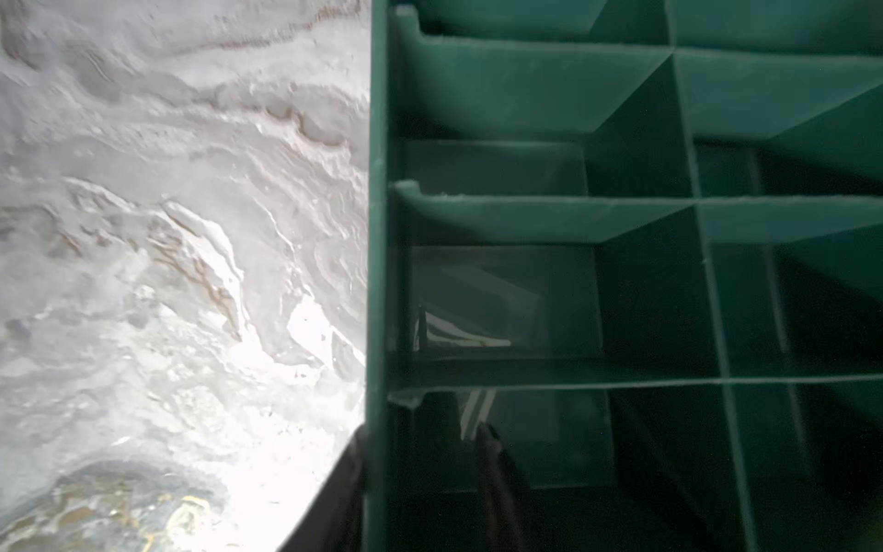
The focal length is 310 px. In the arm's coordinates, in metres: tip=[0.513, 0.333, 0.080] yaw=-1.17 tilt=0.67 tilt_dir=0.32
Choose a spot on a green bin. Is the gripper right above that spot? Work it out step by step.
Green bin: at (376, 238)
Going straight down, the gripper lands at: (414, 399)
Gap right in the image ≈ -0.014 m
Gap up in the image ≈ 0.055 m
Image right, in the arm's axes = (cos(yaw), sin(yaw)) = (cos(-1.17), sin(-1.17)) = (0.390, -0.921)
Image up, in the arm's axes = (-sin(yaw), cos(yaw)) = (0.921, 0.390)
Move = gap right × image right + gap up × image up = -0.014 × (0.390, -0.921) + 0.055 × (0.921, 0.390) = (0.045, 0.034) m
Target = tip + move = (0.513, 0.333) + (0.045, 0.034) = (0.558, 0.367) m
Length of the move = √(0.045² + 0.034²) = 0.056 m
Lined up (within 0.02 m)? 0.056 ≥ 0.02, so no
